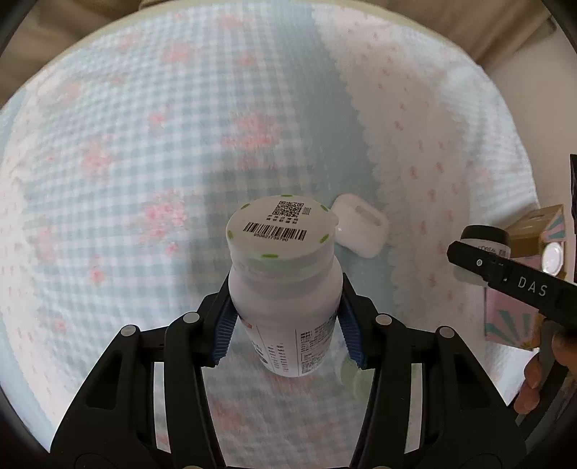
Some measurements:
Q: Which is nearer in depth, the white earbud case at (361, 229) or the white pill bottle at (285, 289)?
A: white pill bottle
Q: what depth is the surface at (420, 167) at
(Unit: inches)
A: 7.6
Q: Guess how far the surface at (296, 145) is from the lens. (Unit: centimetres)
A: 17.0
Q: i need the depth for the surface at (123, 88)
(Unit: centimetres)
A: 15.0
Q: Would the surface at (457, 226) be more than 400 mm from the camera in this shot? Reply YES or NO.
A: NO
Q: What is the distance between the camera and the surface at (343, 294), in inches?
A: 3.7
